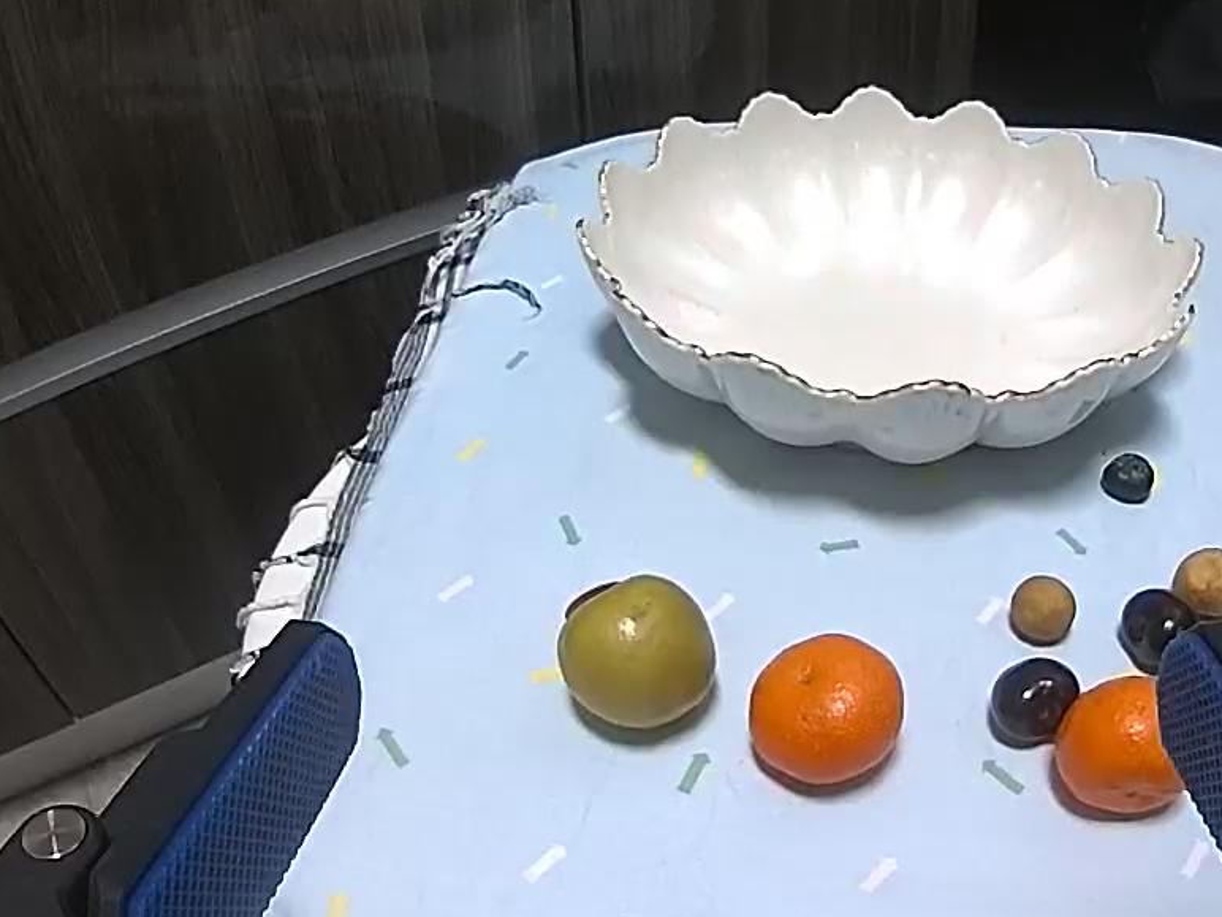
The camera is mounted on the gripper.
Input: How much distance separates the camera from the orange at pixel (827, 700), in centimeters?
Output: 26.6 centimeters
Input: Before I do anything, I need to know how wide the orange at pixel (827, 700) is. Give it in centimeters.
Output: 4.5 centimeters
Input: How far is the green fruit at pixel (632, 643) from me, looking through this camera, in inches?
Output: 10.9 inches
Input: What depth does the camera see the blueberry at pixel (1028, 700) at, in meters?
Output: 0.280 meters
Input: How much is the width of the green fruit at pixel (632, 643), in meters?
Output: 0.047 meters
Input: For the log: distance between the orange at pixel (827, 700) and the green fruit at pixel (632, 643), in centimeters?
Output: 5.9 centimeters
